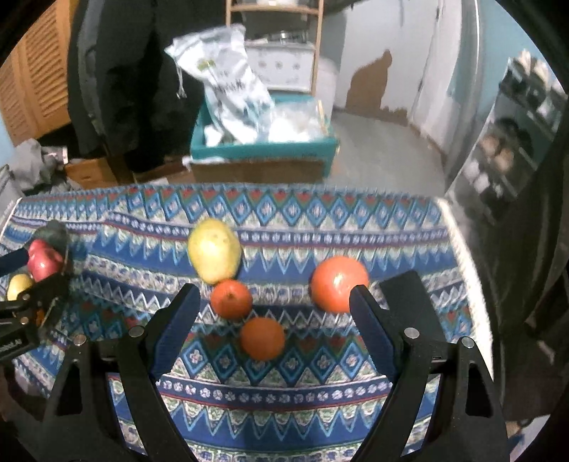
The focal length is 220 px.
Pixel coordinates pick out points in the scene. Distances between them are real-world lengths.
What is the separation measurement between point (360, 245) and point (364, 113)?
1582 millimetres

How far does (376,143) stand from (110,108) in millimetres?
1357

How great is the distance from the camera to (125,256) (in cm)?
25.6

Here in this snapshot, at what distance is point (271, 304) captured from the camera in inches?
10.03

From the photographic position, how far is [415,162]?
1.111 meters

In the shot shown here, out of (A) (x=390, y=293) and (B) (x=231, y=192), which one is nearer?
(A) (x=390, y=293)

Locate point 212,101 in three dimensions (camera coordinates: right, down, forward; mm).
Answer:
(-154, -316, 460)

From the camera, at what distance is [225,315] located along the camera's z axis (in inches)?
8.47

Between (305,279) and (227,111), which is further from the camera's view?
(227,111)

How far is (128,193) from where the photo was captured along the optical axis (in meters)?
0.306

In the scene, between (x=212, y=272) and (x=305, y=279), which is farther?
(x=305, y=279)

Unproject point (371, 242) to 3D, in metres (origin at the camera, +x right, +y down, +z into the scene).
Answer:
(0.144, 0.018, 0.304)

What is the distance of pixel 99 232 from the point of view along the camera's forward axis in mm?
254

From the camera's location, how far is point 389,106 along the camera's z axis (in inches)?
53.34

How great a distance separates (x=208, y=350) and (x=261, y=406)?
0.287 ft

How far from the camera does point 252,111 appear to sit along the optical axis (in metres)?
0.494

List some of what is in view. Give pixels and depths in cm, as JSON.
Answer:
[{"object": "patterned cloth", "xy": [285, 391], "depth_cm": 18.8}]

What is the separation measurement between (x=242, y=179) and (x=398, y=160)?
103.2 cm
